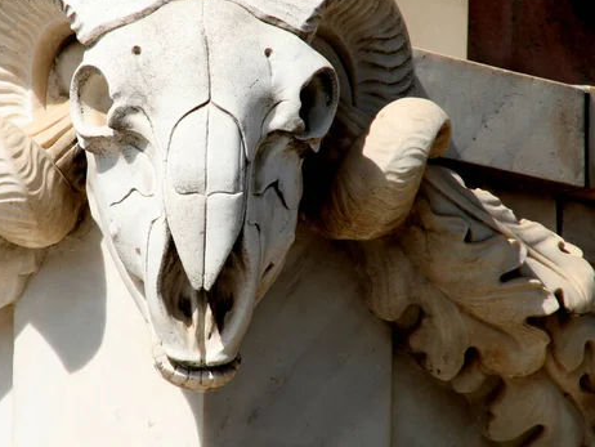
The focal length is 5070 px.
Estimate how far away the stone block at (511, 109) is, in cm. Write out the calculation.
Opposite edges: (416, 75), (585, 113)
Actual size ≈ 36.0 cm
Apparent size = √((585 - 416)² + (113 - 75)²) = 173 px
Depth = focal length · actual size / apparent size = 5070 · 36.0 / 173 = 1055.0 cm
